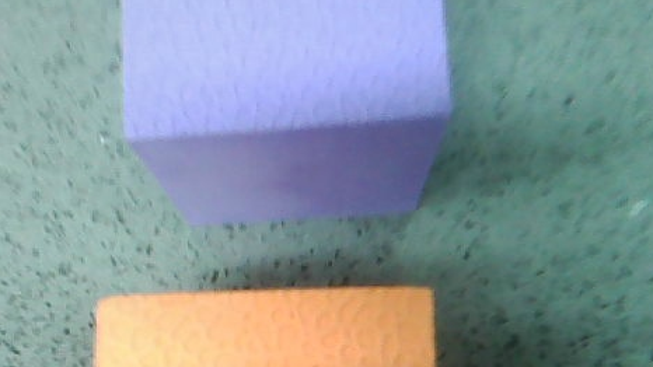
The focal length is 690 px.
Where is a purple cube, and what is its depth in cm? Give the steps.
Location: (287, 86)
Edges: (125, 93), (449, 93)
Span in the image = 449 − 125 = 324 px
Physical span ≈ 6.0 cm
Depth = focal length × physical span / span in the image = 690 × 6.0 / 324 = 12.8 cm
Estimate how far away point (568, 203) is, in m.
0.18
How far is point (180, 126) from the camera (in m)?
0.13
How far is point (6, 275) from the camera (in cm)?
19.4
